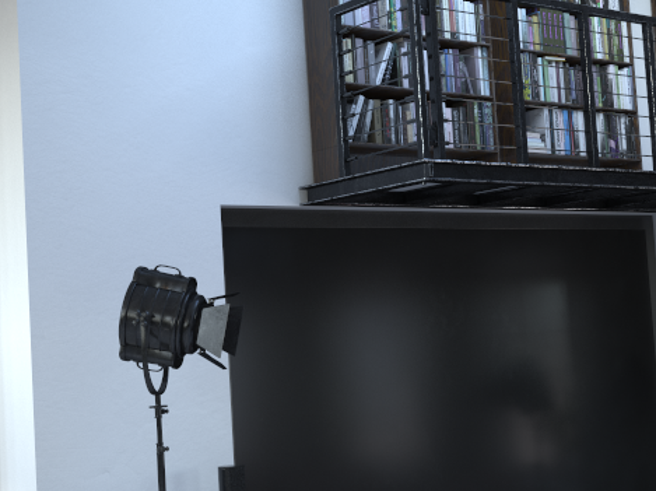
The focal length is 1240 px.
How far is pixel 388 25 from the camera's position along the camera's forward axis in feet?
20.6

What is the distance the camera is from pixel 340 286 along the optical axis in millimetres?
6422

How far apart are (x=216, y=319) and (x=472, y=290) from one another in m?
2.52

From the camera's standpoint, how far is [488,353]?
701cm

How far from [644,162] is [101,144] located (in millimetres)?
3774

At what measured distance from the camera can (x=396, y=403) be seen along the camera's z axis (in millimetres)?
6570

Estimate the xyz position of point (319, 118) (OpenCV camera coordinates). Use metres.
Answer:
(-0.04, -0.64, 6.18)

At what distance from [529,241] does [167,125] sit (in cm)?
252

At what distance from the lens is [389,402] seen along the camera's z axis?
654 centimetres

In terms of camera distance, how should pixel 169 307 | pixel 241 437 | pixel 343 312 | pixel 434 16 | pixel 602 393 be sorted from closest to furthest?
1. pixel 169 307
2. pixel 434 16
3. pixel 241 437
4. pixel 343 312
5. pixel 602 393

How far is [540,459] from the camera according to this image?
7.17 m

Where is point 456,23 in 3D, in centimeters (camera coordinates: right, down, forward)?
(68, -118, 656)

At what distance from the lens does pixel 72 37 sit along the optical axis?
5.51 metres

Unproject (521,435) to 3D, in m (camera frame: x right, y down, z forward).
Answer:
(1.11, 1.09, 7.10)

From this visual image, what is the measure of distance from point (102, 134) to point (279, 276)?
46.7 inches

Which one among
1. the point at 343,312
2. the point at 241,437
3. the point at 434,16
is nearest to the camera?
the point at 434,16

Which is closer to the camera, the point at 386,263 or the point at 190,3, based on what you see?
the point at 190,3

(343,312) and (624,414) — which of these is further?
(624,414)

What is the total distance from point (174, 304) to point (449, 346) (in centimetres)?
241

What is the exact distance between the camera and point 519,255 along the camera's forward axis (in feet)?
23.7

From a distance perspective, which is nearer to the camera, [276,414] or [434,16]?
[434,16]

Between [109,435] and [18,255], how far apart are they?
878 mm

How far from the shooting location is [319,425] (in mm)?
6258
